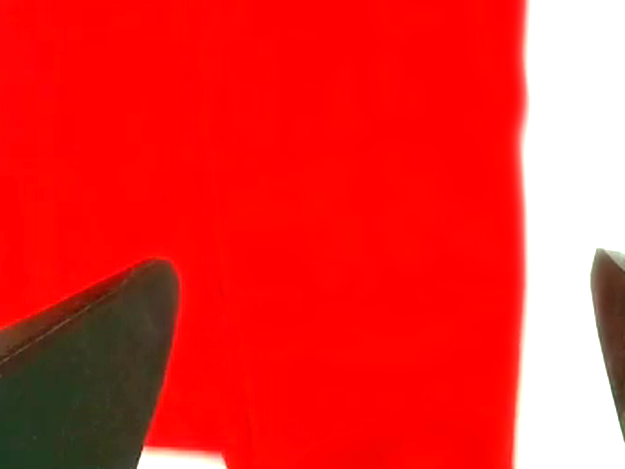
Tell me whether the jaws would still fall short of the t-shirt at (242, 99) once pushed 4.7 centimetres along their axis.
Yep
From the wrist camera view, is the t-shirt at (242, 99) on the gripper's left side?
Yep
